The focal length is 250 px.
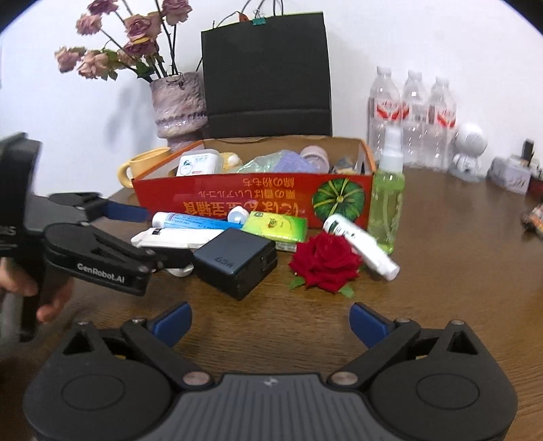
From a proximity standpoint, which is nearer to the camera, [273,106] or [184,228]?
[184,228]

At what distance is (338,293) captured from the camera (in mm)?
206

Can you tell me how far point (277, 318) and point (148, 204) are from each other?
0.256 metres

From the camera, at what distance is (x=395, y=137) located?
18.5cm

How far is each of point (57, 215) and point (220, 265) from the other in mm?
146

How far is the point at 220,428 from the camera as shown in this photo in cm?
3.9

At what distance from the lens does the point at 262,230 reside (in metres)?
0.253

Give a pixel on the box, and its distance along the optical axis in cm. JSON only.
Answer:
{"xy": [251, 200], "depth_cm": 28.8}

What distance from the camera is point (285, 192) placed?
0.271m

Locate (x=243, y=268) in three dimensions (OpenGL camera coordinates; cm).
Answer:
(-2.3, -1.9, -20.0)

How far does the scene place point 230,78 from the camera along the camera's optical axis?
40.7cm

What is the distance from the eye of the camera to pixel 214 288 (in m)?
0.223

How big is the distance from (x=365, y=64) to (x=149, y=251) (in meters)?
0.545

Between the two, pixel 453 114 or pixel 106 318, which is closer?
pixel 106 318

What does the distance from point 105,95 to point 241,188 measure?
0.733m

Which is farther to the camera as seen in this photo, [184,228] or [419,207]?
[419,207]

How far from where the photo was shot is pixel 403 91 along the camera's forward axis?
41.2cm

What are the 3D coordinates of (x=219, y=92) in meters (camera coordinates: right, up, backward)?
(-0.104, 0.302, -0.428)
